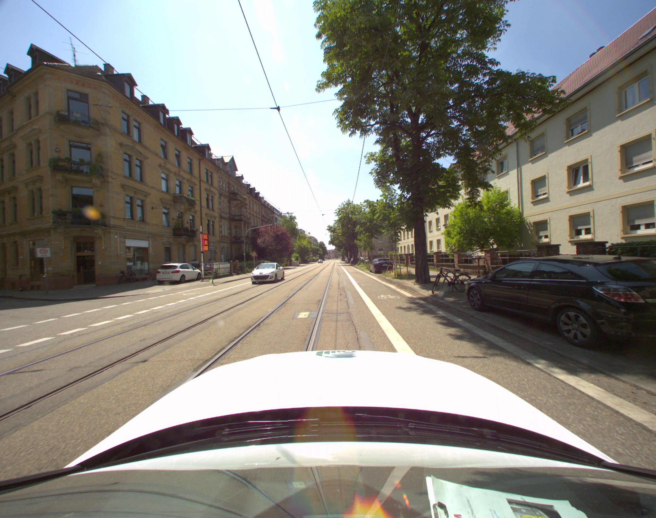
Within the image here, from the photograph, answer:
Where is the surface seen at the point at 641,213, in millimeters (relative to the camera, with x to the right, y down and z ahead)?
(14704, -2055, 11693)

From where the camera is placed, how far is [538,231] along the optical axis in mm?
17643

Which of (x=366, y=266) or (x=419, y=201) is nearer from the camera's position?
(x=419, y=201)

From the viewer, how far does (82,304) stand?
9789 millimetres

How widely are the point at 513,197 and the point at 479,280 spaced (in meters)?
18.0

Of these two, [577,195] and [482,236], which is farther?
[482,236]

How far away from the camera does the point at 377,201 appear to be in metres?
17.9

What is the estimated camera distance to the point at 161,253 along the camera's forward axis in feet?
81.3

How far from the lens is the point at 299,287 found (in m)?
12.7

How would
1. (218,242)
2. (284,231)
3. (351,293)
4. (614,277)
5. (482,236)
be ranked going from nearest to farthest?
(614,277), (351,293), (482,236), (218,242), (284,231)

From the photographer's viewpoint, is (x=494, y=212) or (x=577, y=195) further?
(x=494, y=212)

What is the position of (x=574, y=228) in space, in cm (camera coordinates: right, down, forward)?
(1478, -178, 1496)

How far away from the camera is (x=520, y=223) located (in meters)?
18.6

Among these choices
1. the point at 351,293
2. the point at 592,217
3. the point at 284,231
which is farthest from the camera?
the point at 284,231

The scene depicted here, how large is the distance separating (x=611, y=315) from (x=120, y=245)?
26954 millimetres

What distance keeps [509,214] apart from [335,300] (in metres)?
16.1

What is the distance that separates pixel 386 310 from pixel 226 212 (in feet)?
128

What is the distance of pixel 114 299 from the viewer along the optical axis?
35.5 ft

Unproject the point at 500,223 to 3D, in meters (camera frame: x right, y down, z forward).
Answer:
(11.97, -2.43, 17.52)

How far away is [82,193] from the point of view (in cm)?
2135

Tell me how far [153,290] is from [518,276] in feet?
57.8

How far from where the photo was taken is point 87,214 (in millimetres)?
18041

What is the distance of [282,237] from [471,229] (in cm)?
3520
